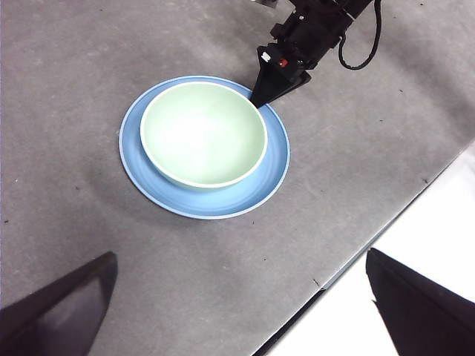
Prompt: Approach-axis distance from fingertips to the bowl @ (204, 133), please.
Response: 31.3cm

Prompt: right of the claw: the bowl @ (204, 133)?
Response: no

